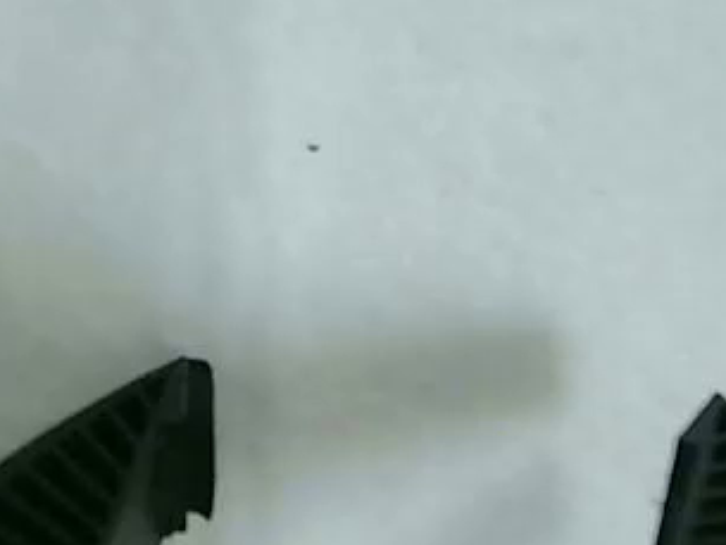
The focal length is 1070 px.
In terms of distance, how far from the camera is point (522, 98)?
5.24 inches

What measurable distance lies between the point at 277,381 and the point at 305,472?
12mm

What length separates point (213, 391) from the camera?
124mm

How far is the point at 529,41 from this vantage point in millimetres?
133

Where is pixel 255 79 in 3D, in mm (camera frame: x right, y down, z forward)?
(-12, -22, 123)

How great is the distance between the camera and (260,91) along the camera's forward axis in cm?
12.3

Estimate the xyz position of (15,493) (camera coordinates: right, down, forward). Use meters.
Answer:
(-0.033, 0.021, 0.100)

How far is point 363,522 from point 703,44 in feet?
0.241

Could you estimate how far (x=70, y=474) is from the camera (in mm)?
103

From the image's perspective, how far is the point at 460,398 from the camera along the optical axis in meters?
0.135

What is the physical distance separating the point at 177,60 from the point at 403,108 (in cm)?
2.8

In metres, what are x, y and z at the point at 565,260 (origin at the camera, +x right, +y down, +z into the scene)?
(0.025, -0.002, 0.137)

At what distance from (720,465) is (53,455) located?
6.6 centimetres

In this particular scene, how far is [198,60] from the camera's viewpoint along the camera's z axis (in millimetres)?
121

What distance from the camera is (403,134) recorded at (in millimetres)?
129

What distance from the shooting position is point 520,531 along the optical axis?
0.139 m

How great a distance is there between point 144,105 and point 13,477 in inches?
1.72

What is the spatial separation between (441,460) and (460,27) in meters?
0.053
